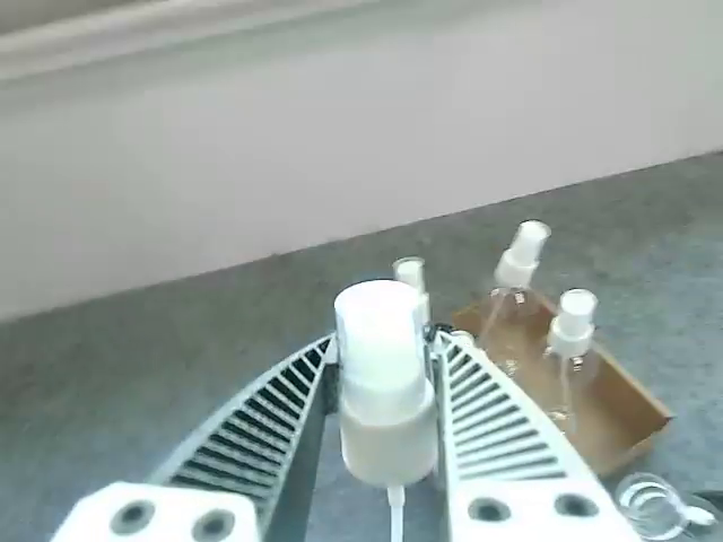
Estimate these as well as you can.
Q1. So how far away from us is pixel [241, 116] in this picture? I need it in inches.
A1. 18.0 inches.

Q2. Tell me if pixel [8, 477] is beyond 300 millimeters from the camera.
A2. Yes.

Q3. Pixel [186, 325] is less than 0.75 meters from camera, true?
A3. Yes.

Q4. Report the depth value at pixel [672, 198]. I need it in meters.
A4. 0.537 meters.

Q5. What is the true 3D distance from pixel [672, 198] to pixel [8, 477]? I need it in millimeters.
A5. 675 millimeters.

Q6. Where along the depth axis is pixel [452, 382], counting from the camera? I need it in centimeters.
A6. 10.9 centimeters.

